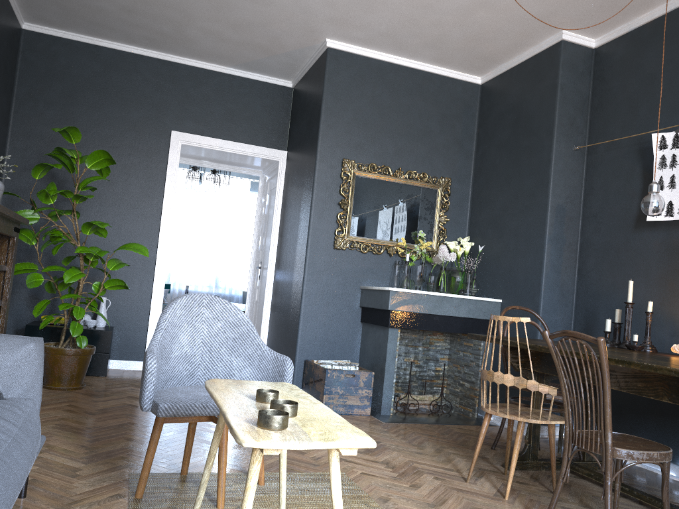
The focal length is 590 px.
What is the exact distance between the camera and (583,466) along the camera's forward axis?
10.7 feet

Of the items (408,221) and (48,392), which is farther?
(408,221)

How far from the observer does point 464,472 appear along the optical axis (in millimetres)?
3123

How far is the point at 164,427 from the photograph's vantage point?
3.44 metres

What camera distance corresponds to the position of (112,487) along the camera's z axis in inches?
93.6

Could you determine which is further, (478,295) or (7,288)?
(478,295)

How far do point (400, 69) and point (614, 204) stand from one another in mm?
2174

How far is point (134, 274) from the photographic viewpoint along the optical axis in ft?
18.0

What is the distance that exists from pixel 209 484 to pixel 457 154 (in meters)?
3.81

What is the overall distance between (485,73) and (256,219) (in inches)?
117

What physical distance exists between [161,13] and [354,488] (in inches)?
157

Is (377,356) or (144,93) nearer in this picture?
(377,356)

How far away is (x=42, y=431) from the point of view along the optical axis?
309cm

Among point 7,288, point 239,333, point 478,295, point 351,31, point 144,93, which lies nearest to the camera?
point 239,333

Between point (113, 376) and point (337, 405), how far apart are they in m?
2.03

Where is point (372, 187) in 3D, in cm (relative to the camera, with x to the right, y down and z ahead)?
(29, -65, 505)

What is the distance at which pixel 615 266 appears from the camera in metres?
4.07

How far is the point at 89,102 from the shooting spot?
5.39 m

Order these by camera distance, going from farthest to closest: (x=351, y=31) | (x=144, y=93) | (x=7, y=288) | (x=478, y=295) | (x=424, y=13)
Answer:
(x=144, y=93) > (x=478, y=295) > (x=351, y=31) > (x=424, y=13) > (x=7, y=288)

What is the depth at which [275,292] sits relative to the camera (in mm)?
5744

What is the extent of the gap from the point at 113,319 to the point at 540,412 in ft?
13.2

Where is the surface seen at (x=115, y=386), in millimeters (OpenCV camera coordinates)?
(-1735, 948, 4559)

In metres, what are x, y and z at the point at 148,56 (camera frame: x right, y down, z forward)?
(-1.81, -1.96, 5.57)
